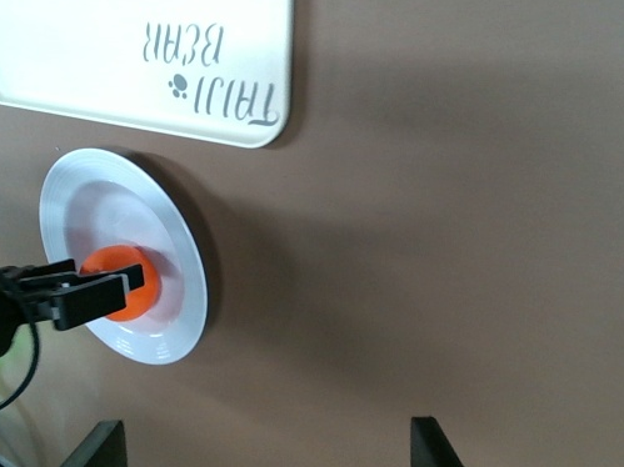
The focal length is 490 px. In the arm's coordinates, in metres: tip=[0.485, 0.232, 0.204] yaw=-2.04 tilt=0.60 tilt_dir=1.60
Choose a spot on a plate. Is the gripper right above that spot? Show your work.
Plate: at (100, 202)
Where the gripper would land: (439, 236)
Offset right in the picture: about -0.322 m
Offset up in the picture: about -0.017 m (measured in the arm's xy plane; from this camera angle, the point appears above the landing spot)
Picture right, in the arm's axes = (cos(yaw), sin(yaw)) = (cos(-2.04), sin(-2.04)) = (-0.452, -0.892)
Picture up, in the arm's axes = (-sin(yaw), cos(yaw)) = (0.892, -0.452)
Move = offset right * picture right + offset up * picture up = -0.322 * (-0.452, -0.892) + (-0.017) * (0.892, -0.452) = (0.130, 0.295) m
New position = tip + move = (0.485, 0.232) + (0.130, 0.295) = (0.615, 0.527) m
Distance to move = sqrt(0.130^2 + 0.295^2) = 0.322 m
Lined up (within 0.02 m)? 0.322 >= 0.02, so no
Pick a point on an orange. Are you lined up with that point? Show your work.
Orange: at (111, 259)
Where the gripper would land: (439, 236)
Offset right in the picture: about -0.286 m
Offset up in the picture: about -0.061 m
Picture right, in the arm's axes = (cos(yaw), sin(yaw)) = (cos(-2.04), sin(-2.04)) = (-0.452, -0.892)
Picture up, in the arm's axes = (-sin(yaw), cos(yaw)) = (0.892, -0.452)
Move = offset right * picture right + offset up * picture up = -0.286 * (-0.452, -0.892) + (-0.061) * (0.892, -0.452) = (0.075, 0.283) m
New position = tip + move = (0.485, 0.232) + (0.075, 0.283) = (0.560, 0.515) m
Distance to move = sqrt(0.075^2 + 0.283^2) = 0.293 m
Lined up (within 0.02 m)? 0.293 >= 0.02, so no
